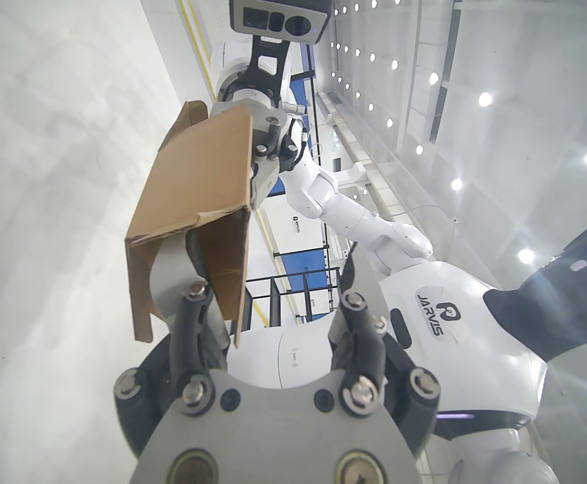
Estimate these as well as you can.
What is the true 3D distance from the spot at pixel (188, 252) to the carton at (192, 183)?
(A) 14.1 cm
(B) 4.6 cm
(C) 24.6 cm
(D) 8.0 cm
B
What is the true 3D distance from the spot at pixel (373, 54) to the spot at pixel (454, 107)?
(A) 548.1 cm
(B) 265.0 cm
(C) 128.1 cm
B
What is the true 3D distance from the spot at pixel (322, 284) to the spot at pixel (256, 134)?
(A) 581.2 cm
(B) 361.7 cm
B
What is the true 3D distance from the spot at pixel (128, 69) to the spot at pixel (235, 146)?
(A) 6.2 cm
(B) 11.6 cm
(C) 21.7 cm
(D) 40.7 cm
D
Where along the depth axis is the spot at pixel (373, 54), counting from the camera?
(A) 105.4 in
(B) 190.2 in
B
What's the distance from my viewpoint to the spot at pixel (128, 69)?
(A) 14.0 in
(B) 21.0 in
A
